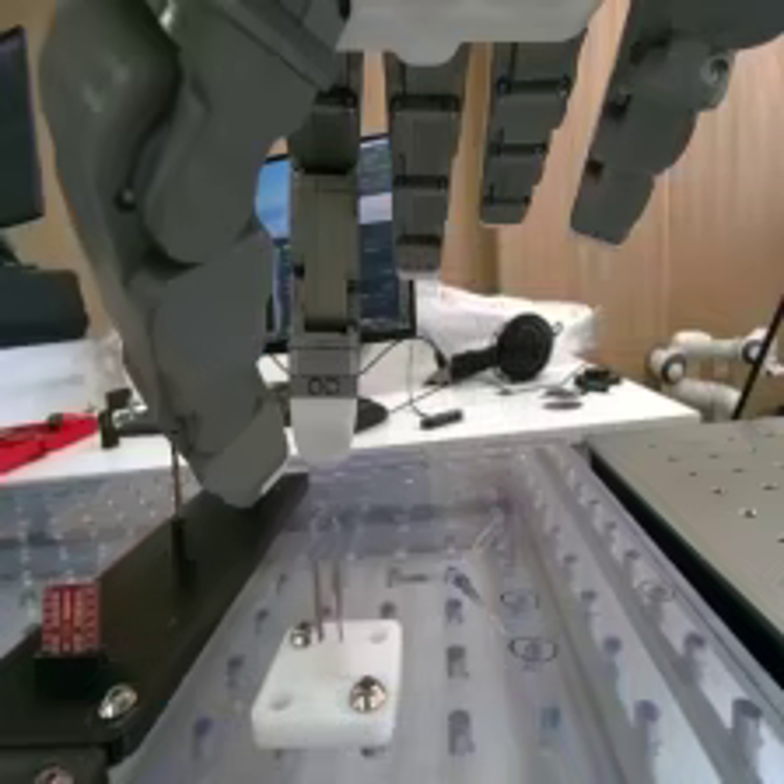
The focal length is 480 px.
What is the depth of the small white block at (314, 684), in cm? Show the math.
Physical size: about 4.1 cm
Edges: (264, 684), (400, 684)
Size in pixels = 400 - 264 = 136 px
Distance = focal length * physical size / size in pixels = 480 * 4.1 / 136 = 14.5 cm
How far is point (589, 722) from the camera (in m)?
0.126
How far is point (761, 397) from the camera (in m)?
2.517
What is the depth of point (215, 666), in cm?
16.2
